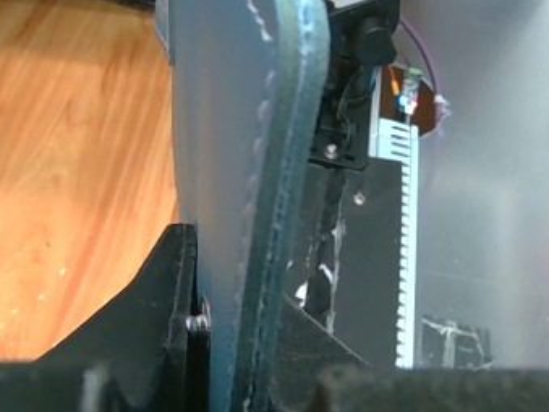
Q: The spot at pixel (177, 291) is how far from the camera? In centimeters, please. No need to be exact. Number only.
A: 11
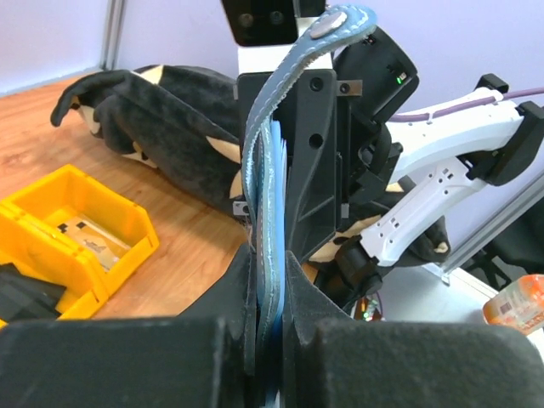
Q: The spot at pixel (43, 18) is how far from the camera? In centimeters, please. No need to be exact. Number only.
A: 74
